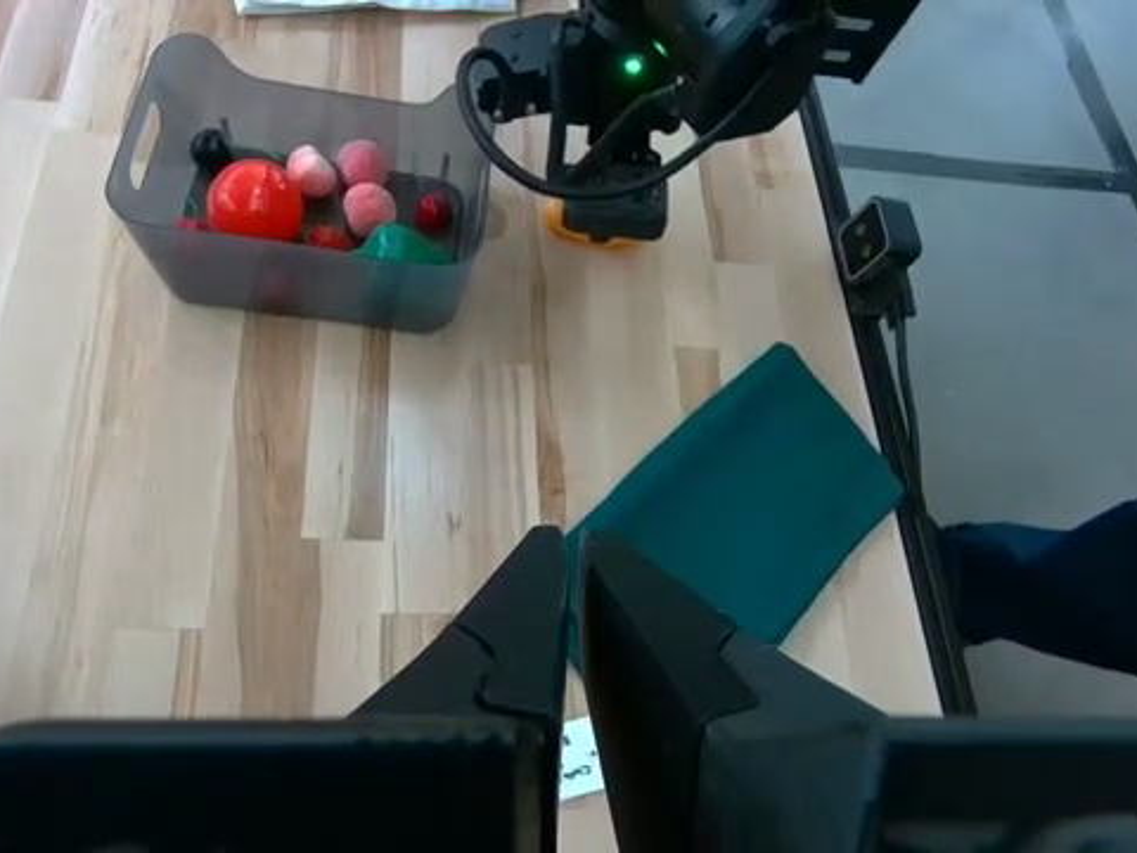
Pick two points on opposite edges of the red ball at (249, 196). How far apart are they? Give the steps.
Actual span ≈ 5.2 cm
Edge pixels: (210, 191), (301, 204)
Apparent span = √((301 - 210)² + (204 - 191)²) = 92 px
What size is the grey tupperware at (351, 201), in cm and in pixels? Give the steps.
Actual span ≈ 21.1 cm
Edge pixels: (118, 153), (482, 228)
Apparent span = √((482 - 118)² + (228 - 153)²) = 372 px
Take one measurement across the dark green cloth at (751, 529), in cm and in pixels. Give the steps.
Actual span ≈ 12.3 cm
Edge pixels: (663, 440), (815, 593)
Apparent span = √((815 - 663)² + (593 - 440)²) = 216 px
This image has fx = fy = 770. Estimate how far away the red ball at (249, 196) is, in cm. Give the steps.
Distance from the camera = focal length × actual span / apparent span = 770 × 5.2 / 92 = 43.5 cm
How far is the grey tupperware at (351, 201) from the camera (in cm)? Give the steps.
Distance from the camera = focal length × actual span / apparent span = 770 × 21.1 / 372 = 43.7 cm
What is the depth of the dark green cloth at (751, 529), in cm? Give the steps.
Distance from the camera = focal length × actual span / apparent span = 770 × 12.3 / 216 = 43.8 cm
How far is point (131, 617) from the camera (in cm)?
38.4
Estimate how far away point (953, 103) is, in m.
2.024
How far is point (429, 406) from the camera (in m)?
0.457
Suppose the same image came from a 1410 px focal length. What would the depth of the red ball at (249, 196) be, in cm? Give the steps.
Distance from the camera = focal length × actual span / apparent span = 1410 × 5.2 / 92 = 79.7 cm
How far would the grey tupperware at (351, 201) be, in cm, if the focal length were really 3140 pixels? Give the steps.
Distance from the camera = focal length × actual span / apparent span = 3140 × 21.1 / 372 = 178.1 cm
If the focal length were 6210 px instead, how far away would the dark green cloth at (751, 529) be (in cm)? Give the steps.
Distance from the camera = focal length × actual span / apparent span = 6210 × 12.3 / 216 = 353.6 cm
